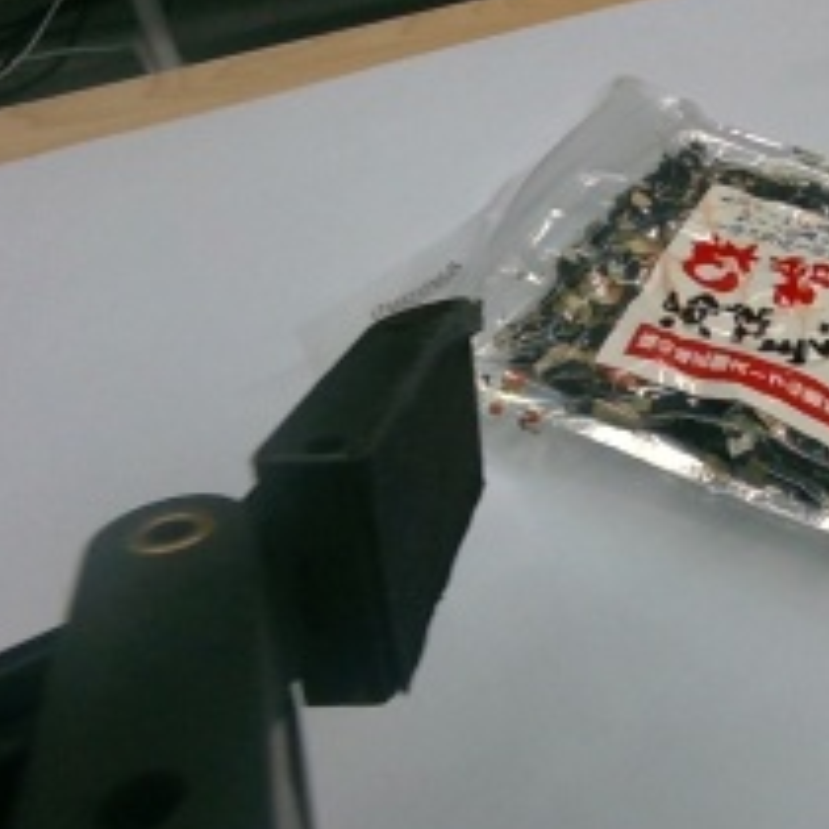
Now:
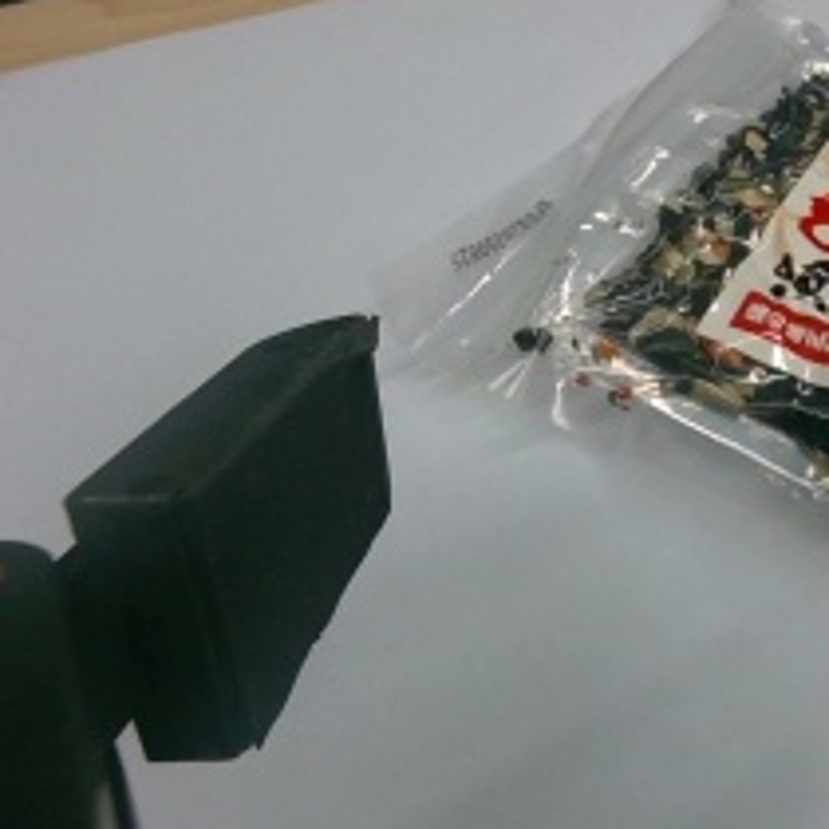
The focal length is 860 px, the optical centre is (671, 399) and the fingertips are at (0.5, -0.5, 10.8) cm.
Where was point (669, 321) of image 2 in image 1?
[570, 354]
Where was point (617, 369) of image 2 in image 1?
[526, 397]
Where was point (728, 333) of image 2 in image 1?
[624, 360]
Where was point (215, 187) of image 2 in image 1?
[146, 267]
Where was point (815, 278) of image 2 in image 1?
[698, 309]
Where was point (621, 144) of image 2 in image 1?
[521, 209]
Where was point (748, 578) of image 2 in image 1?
[653, 568]
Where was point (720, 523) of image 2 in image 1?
[626, 524]
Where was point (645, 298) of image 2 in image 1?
[547, 336]
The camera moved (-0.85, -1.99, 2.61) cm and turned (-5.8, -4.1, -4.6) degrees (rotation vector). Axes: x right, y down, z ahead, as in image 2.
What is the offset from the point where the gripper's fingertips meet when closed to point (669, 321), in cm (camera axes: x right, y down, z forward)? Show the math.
Same point in image 1: (570, 354)
Lens distortion: small
Corrected for the turn = (570, 354) rotated by (5.8, 4.1, 4.6) degrees = (639, 261)
Shift in y = 261 − 321 = -60 px
Pixels from centre = 261 − 399 = -138 px
Depth = (focal length × move down − pixels from centre × move ahead) ÷ shift = (860 × (-1.99) − (-138) × 2.61) ÷ (-60) = (-1711.4 − (-360.18)) ÷ (-60) = -1351.22 ÷ (-60) = 22.5 cm
Right of the camera = (x − centre x) × depth ÷ focal length = (669 − 671) × 22.5 ÷ 860 = -0.1 cm
Down from the camera = (y − centre y) × depth ÷ focal length = (321 − 399) × 22.5 ÷ 860 = -2.0 cm
From the fingertips = (right, down, depth) − fingertips = (-0.1, -2.0, 22.5) − (0.5, -0.5, 10.8) = (-0.6, -1.5, 11.7) cm
If I closed now, would that point be between the fingertips? no
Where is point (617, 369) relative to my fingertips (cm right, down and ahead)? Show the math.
Same point in image 1: (526, 397)
Lens distortion: small
Corrected for the turn = (526, 397) rotated by (5.8, 4.1, 4.6) degrees = (592, 301)
Shift in y = 301 − 369 = -68 px
Pixels from centre = 301 − 399 = -98 px
Depth = (focal length × move down − pixels from centre × move ahead) ÷ shift = (860 × (-1.99) − (-98) × 2.61) ÷ (-68) = (-1711.4 − (-255.78)) ÷ (-68) = -1455.62 ÷ (-68) = 21.4 cm
Right of the camera = (x − centre x) × depth ÷ focal length = (617 − 671) × 21.4 ÷ 860 = -1.3 cm
Down from the camera = (y − centre y) × depth ÷ focal length = (369 − 399) × 21.4 ÷ 860 = -0.7 cm
From the fingertips = (right, down, depth) − fingertips = (-1.3, -0.7, 21.4) − (0.5, -0.5, 10.8) = (-1.8, -0.2, 10.6) cm
If I closed now, would that point be between the fingertips? no
